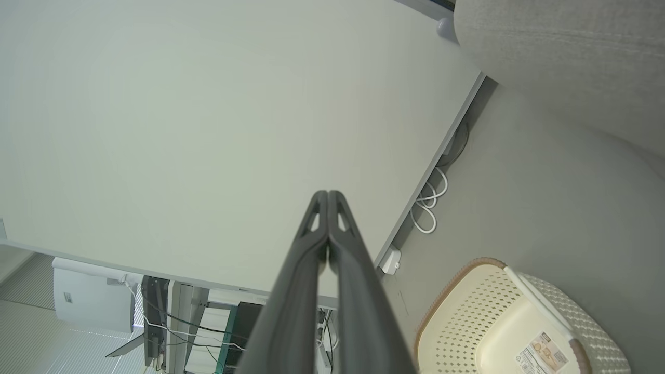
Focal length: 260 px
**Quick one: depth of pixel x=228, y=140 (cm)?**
64.0 cm

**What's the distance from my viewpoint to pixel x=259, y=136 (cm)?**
64.3 cm

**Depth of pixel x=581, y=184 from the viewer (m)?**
0.427 m

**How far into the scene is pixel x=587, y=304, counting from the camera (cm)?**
37.4 cm

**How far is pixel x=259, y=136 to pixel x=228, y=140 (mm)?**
79 mm

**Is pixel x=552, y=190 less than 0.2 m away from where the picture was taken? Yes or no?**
no

